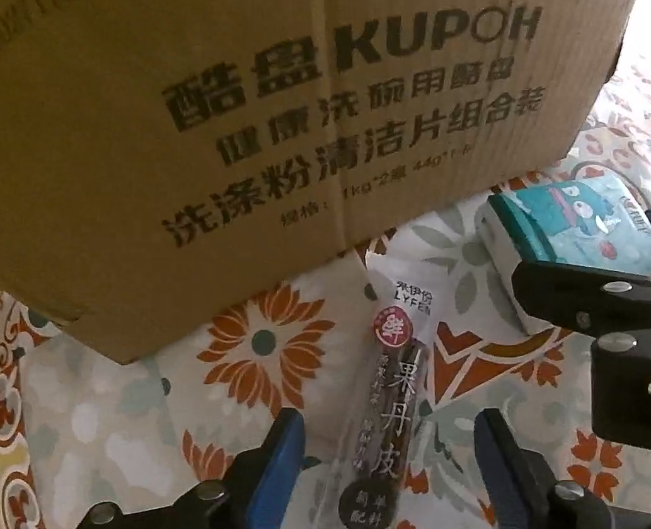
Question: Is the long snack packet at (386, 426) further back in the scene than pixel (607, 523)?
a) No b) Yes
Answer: b) Yes

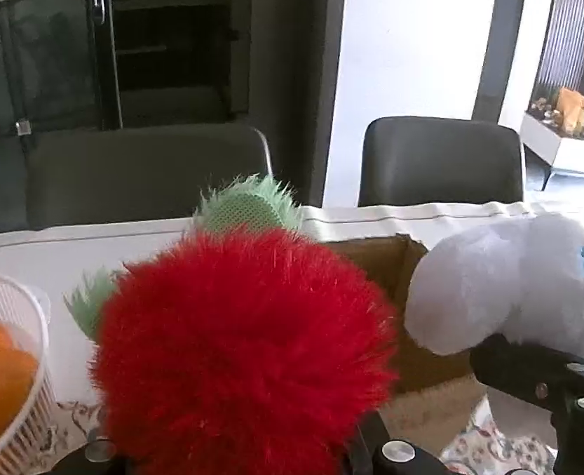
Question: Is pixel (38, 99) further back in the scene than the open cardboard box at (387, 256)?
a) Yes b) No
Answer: a) Yes

